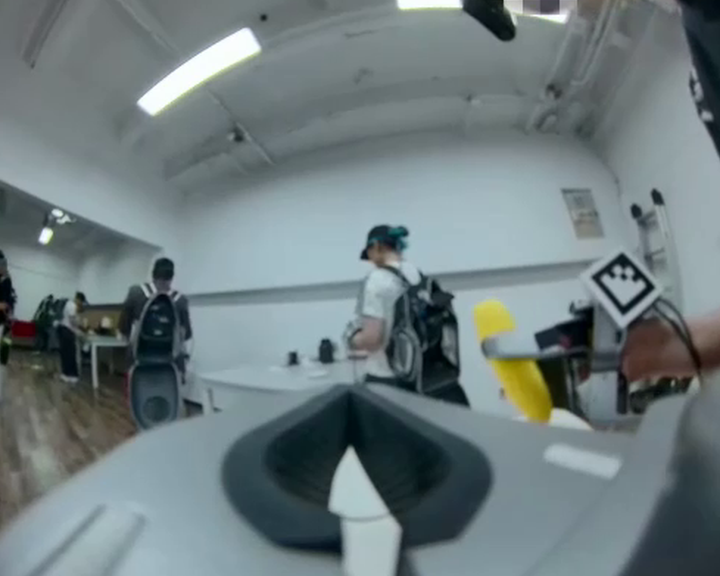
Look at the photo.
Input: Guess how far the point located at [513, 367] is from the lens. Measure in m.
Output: About 0.20 meters.
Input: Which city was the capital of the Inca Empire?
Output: Cusco
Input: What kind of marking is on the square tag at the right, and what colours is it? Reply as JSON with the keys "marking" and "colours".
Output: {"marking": "blocky square marker pattern", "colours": ["black", "white"]}
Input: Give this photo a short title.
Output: People with backpacks in a white room
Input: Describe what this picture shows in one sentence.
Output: A wide-angle view from a gripper shows a white-walled room where people wearing backpacks stand near white tables, with a yellow object and a black and white square tag at the right.
